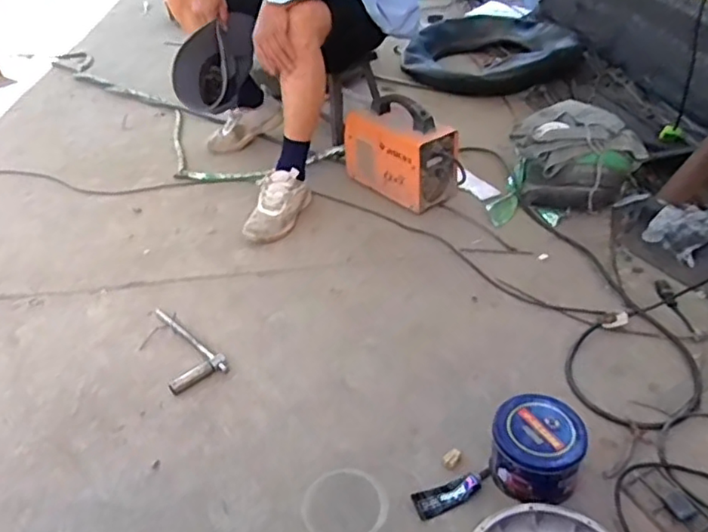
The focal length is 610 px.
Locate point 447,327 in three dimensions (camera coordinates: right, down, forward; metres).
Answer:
(0.173, 0.114, 1.124)

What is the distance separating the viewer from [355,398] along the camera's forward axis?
1052 mm

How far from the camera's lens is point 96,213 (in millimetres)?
1488

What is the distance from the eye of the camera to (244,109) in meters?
1.673

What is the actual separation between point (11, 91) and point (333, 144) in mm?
1245

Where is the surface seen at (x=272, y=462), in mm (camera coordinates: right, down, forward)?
(-125, 297, 920)

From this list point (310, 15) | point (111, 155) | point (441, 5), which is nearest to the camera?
point (310, 15)

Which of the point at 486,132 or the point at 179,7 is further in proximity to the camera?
the point at 486,132

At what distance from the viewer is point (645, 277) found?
1180 mm

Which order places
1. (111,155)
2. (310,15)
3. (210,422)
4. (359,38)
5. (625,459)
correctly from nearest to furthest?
(625,459) < (210,422) < (310,15) < (359,38) < (111,155)

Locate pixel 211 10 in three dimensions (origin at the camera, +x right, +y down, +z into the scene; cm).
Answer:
(-32.5, -58.3, 136.7)

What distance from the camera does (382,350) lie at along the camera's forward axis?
3.669 ft

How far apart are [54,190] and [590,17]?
5.304ft

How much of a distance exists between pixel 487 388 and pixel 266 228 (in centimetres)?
60.8

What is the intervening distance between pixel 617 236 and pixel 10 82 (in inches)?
81.21

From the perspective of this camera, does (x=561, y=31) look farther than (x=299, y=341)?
Yes

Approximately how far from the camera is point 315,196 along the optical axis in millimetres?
1513

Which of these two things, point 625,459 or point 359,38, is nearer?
point 625,459

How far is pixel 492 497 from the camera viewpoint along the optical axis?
85.1cm

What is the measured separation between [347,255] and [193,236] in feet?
1.225

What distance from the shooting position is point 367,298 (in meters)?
1.202

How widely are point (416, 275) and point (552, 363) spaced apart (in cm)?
32.6

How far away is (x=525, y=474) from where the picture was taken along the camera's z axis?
0.814 metres
